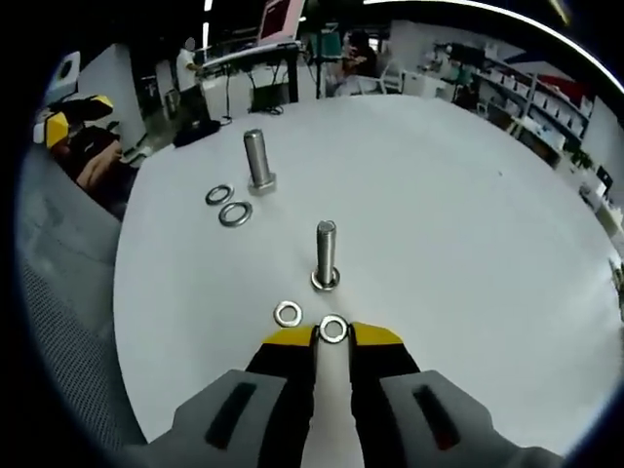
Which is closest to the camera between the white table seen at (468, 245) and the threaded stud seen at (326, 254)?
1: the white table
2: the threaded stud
2

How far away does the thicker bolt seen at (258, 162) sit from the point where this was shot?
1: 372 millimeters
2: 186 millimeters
2

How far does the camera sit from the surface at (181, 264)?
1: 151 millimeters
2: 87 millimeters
1

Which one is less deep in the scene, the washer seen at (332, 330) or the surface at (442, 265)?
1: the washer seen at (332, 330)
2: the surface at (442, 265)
1

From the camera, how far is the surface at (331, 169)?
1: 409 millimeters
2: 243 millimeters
2

